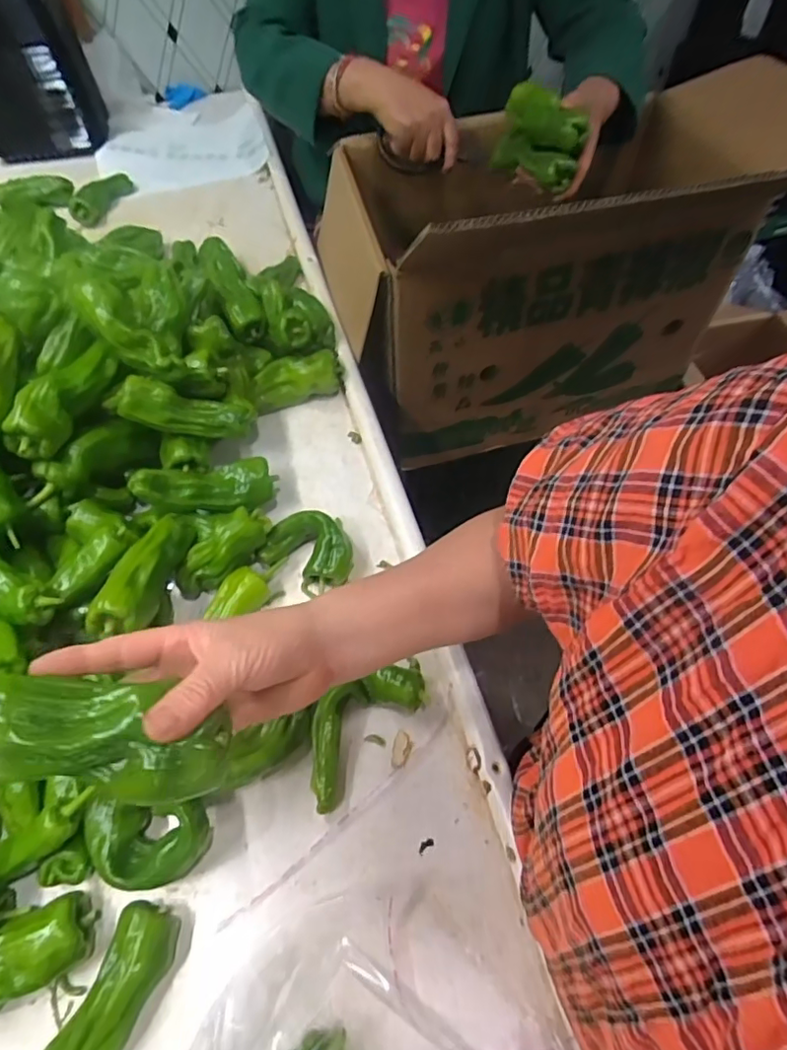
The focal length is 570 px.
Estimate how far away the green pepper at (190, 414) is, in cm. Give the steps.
Edge pixels: (113, 394), (251, 429)
Actual size ≈ 14.3 cm
Size in the image = sqrt((251 - 113)^2 + (429 - 394)^2) = 142 px
Distance from the camera = focal length * actual size / size in the image = 570 * 14.3 / 142 = 57.4 cm
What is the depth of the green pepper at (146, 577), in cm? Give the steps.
Edge pixels: (176, 515), (94, 640)
Actual size ≈ 13.2 cm
Size in the image = sqrt((176 - 94)^2 + (640 - 515)^2) = 149 px
Distance from the camera = focal length * actual size / size in the image = 570 * 13.2 / 149 = 50.5 cm
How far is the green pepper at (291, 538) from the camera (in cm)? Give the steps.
Edge pixels: (258, 552), (353, 552)
Actual size ≈ 9.3 cm
Size in the image = 353 - 258 = 95 px
Distance from the camera = focal length * actual size / size in the image = 570 * 9.3 / 95 = 55.8 cm
